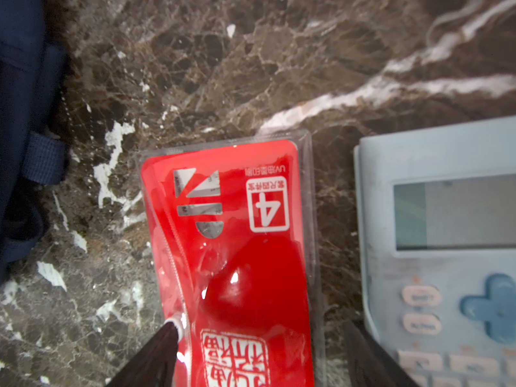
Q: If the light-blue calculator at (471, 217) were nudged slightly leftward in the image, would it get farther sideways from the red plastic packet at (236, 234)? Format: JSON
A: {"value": "no"}
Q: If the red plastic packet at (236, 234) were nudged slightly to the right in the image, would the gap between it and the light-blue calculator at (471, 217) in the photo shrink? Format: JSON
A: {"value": "yes"}
